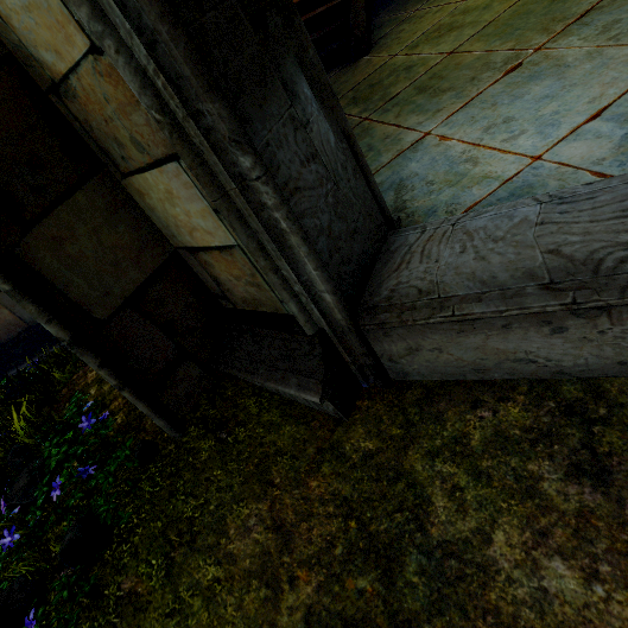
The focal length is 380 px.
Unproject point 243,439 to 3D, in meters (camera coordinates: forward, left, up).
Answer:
(2.19, 0.41, -0.73)

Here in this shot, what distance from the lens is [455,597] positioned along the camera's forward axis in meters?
1.41

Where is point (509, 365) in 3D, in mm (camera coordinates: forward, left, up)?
(1785, -897, -234)

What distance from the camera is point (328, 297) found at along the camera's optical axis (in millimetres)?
1705

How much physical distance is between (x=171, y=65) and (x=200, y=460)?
6.27 feet

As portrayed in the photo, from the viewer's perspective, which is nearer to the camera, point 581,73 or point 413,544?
point 413,544

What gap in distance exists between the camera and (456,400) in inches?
76.2

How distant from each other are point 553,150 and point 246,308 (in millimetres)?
2090

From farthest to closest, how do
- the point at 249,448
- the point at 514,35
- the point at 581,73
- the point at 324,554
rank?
the point at 514,35
the point at 581,73
the point at 249,448
the point at 324,554

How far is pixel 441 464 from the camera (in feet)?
5.76

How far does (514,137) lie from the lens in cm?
261

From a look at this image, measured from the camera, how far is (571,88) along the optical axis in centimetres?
264

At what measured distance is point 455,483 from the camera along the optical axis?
1675 millimetres

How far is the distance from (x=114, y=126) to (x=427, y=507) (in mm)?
2100

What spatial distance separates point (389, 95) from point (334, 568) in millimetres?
4361

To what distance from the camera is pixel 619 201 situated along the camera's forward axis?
61.5 inches

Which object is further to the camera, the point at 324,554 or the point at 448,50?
the point at 448,50

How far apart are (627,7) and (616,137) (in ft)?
5.52

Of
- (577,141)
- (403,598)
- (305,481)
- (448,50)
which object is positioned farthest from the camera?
(448,50)

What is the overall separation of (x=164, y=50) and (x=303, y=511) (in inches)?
76.0

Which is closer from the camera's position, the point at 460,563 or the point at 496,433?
the point at 460,563

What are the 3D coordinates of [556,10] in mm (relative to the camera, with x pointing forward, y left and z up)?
(3484, -2174, 2739)

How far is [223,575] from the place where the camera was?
5.68ft
